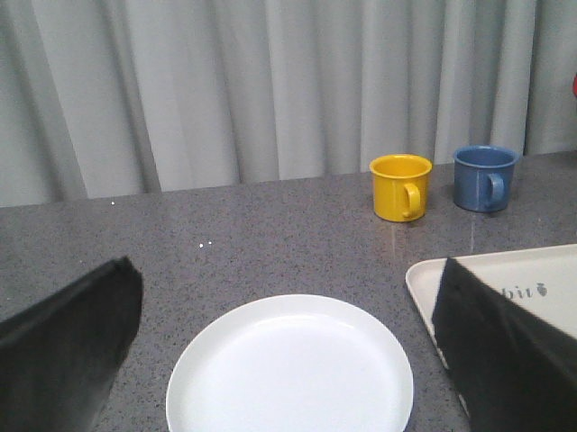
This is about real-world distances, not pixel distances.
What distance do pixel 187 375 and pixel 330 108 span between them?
1.582 ft

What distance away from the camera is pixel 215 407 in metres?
0.349

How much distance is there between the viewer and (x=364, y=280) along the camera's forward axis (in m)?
0.478

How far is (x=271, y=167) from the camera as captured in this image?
75.8 centimetres

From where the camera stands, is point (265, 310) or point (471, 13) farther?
point (471, 13)

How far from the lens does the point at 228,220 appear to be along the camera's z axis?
62.9 cm

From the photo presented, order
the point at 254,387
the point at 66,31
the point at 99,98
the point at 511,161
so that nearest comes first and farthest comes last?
the point at 254,387 → the point at 511,161 → the point at 66,31 → the point at 99,98

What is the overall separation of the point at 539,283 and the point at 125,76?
0.618 m

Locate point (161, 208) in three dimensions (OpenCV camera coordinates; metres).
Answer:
(-0.198, 0.019, 0.687)

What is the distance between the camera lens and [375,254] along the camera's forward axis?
0.518 meters

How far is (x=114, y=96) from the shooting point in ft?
2.237

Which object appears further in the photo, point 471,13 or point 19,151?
point 19,151

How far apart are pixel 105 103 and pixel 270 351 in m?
0.478

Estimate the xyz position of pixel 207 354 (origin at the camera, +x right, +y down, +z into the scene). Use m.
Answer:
(-0.072, 0.139, 0.391)

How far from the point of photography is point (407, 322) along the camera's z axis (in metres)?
0.416

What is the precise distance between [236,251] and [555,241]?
372 millimetres

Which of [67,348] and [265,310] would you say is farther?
[265,310]

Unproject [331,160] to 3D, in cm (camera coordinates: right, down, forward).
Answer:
(7.2, -6.1, 75.9)

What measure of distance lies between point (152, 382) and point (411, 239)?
1.075ft

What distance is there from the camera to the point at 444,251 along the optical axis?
0.510 meters

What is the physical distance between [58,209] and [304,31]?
0.482 metres

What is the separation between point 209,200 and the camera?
698mm

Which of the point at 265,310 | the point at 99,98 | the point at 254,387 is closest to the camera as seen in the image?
the point at 254,387
